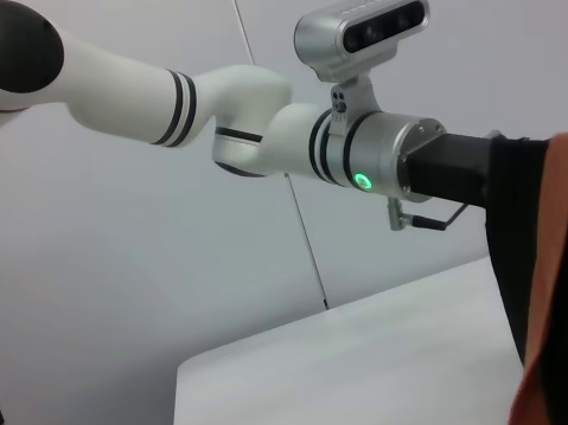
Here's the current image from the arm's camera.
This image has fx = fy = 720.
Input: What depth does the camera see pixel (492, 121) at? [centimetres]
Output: 88.7 centimeters
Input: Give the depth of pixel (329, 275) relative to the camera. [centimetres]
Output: 88.2 centimeters
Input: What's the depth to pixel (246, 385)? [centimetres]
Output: 69.7 centimeters
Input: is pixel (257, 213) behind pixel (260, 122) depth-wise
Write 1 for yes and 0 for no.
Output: 1
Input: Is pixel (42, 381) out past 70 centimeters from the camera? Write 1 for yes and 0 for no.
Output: 1
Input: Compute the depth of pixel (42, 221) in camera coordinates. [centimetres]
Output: 84.0 centimeters
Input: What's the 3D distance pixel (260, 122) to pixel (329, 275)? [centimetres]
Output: 33.7 centimeters
